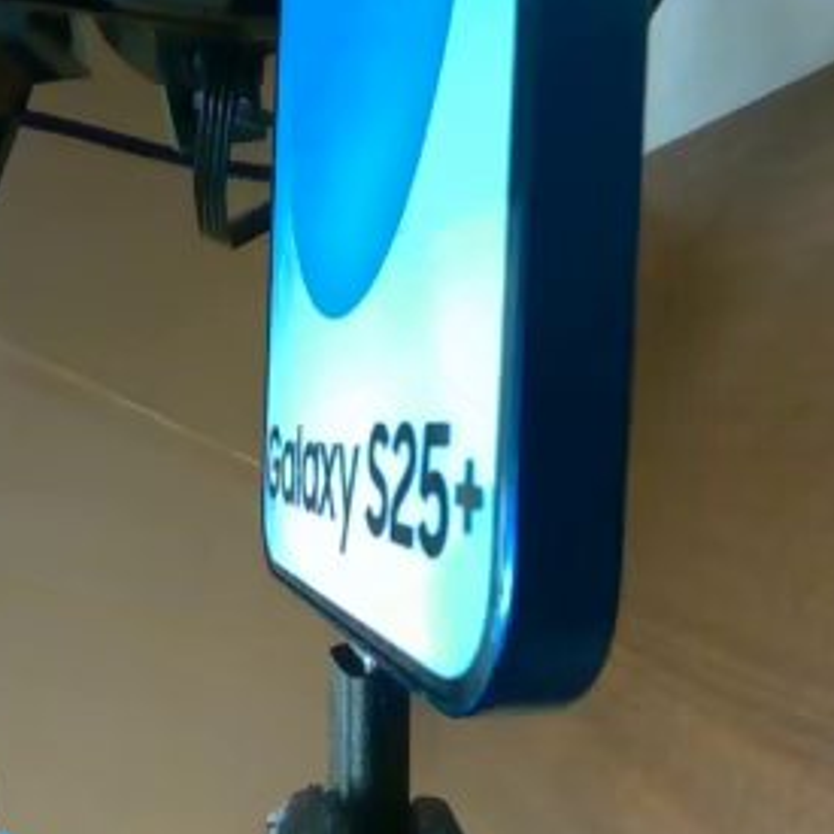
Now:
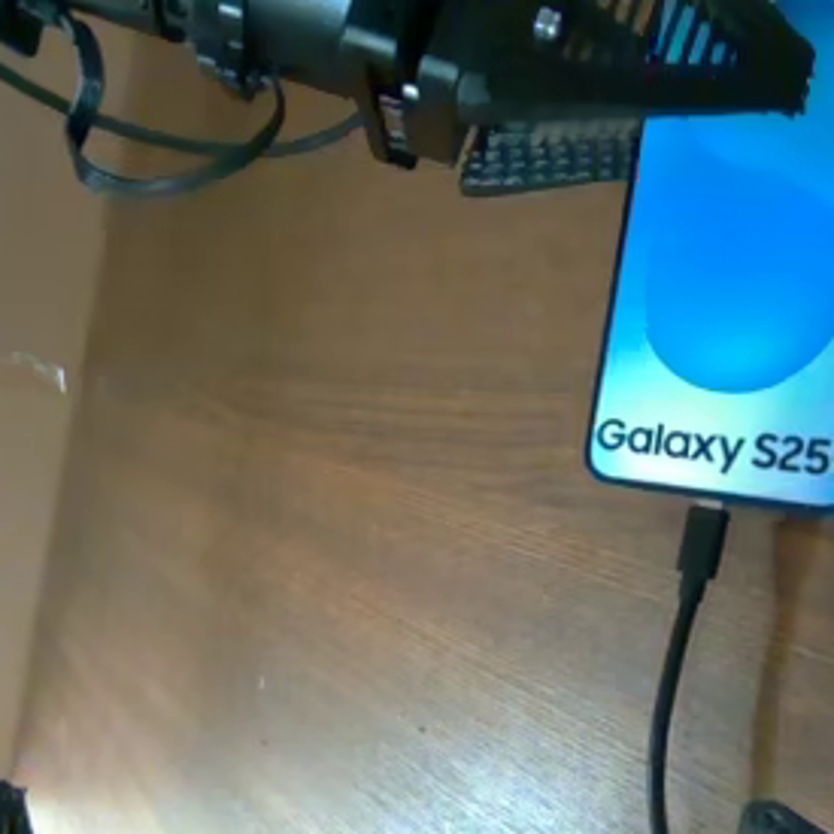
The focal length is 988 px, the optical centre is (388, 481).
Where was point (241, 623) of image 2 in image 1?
out of view
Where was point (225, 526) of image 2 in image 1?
[587, 752]
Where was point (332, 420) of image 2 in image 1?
[738, 692]
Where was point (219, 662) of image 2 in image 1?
out of view
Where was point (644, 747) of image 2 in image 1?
out of view
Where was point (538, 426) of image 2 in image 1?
out of view
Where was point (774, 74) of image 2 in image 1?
out of view
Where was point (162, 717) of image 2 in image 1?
out of view
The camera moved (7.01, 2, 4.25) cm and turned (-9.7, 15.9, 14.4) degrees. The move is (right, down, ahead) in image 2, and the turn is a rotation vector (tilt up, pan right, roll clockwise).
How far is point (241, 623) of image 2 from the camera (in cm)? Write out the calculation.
Same point in image 1: out of view, so can't triangulate
Estimated depth ≈ 53.0 cm
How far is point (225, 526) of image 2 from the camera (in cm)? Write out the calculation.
Same point in image 1: (587, 752)
Lens distortion: small
With the camera's turn undone = (587, 752) rotated by (9.7, -15.9, -14.4) degrees = (348, 554)
Parallax in x = 348 − 225 = 123 px
Pixels from centre = 348 − 388 = -40 px
Depth = (focal length × move right − pixels from centre × move ahead) ÷ parallax = (988 × 7.01 − (-40) × 4.25) ÷ 123 = (6925.88 − (-170)) ÷ 123 = 7095.88 ÷ 123 = 57.7 cm
